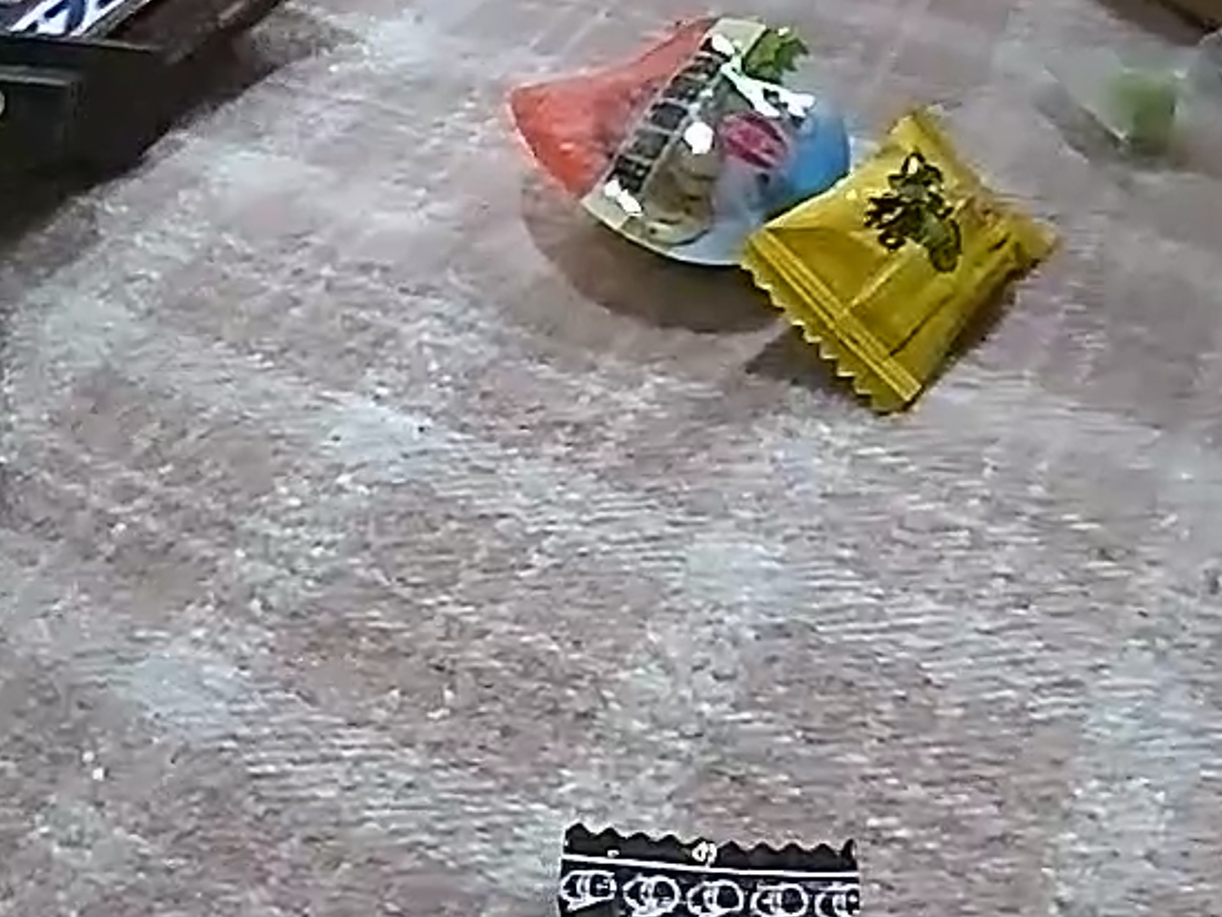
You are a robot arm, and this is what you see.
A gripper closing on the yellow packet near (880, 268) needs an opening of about 2.5 centimetres.
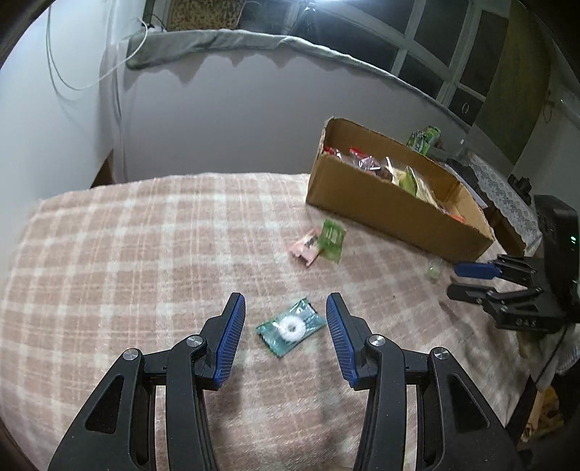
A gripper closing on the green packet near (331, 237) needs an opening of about 2.4 centimetres.
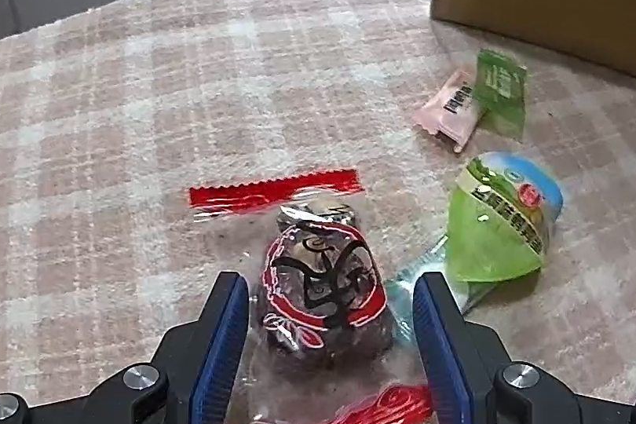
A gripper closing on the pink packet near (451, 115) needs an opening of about 2.1 centimetres.
